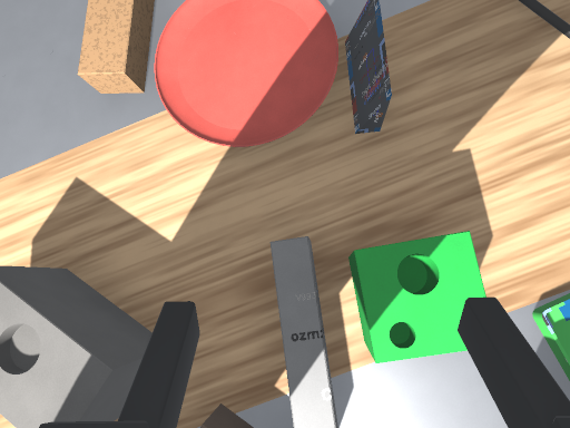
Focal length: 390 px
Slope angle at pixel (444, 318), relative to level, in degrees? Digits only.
0
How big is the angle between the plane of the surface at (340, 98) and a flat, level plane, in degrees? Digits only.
0
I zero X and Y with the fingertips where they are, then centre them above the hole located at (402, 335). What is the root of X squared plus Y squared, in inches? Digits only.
1.6
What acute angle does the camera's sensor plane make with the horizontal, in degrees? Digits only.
12
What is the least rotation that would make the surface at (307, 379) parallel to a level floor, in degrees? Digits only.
0
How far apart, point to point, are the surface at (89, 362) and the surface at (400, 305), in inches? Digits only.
6.6
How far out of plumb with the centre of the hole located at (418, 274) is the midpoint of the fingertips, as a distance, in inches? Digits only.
1.9
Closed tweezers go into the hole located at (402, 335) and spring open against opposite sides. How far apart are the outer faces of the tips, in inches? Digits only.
0.5
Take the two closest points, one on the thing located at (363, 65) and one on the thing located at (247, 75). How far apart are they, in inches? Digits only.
0.4
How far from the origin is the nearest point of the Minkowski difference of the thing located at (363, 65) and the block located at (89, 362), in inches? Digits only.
8.2
